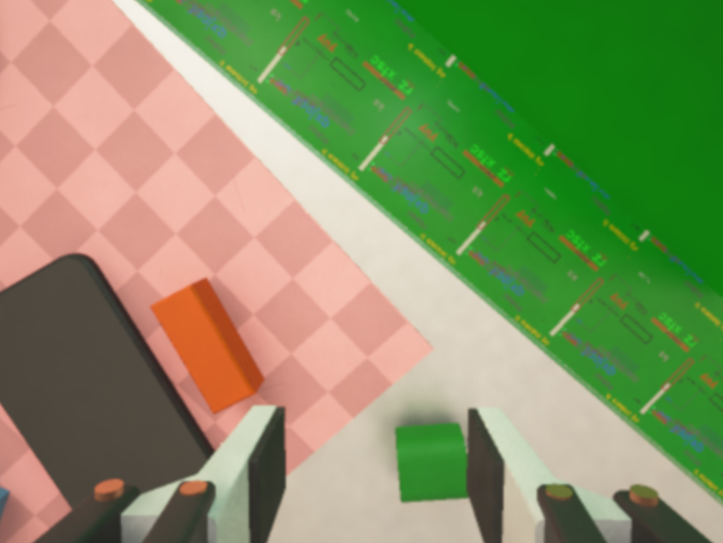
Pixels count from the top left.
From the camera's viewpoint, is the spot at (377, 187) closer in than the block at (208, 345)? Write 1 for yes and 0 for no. 0
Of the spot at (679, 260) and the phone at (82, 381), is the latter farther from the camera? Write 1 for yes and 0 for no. 0
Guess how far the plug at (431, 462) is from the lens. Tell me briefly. Close to 22.2 centimeters.
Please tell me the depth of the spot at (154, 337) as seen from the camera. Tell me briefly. Looks like 24.6 centimeters.
